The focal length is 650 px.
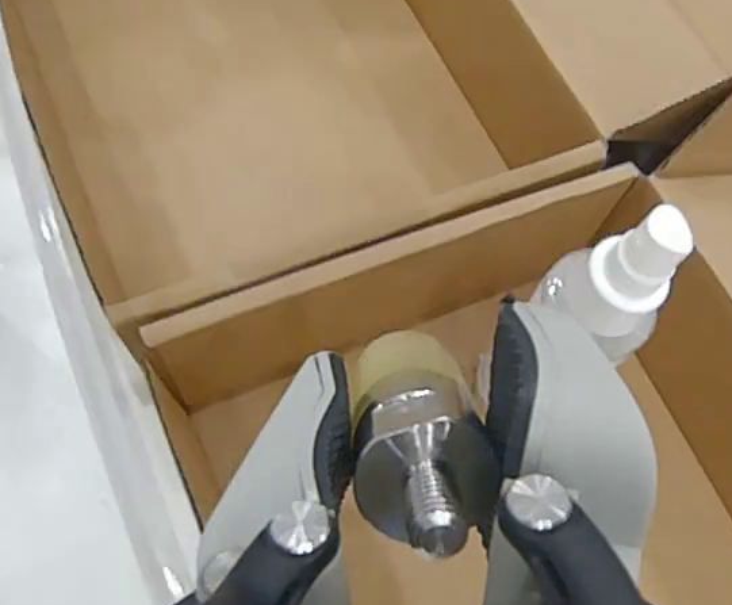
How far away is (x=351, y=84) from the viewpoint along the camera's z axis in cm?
36.2

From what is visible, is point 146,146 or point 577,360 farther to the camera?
point 146,146

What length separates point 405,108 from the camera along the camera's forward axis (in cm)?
35.8

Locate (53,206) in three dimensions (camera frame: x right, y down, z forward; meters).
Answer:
(-0.097, -0.029, 0.211)

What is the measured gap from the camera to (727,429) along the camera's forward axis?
0.871 feet

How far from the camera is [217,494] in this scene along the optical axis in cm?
25.3

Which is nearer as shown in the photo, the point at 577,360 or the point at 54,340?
the point at 577,360

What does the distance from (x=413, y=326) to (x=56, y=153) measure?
0.16m

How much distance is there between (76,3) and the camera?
0.37 metres

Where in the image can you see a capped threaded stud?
(410, 467)

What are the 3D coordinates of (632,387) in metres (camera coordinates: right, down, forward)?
(0.126, 0.041, 0.300)

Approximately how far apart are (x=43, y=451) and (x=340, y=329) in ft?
0.42

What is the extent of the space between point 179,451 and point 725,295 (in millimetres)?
217

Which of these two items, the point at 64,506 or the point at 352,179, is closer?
the point at 64,506

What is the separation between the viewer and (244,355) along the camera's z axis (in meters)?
0.26

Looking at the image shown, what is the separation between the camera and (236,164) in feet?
1.10

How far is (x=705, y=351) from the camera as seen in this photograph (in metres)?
0.27

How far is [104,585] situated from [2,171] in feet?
0.65
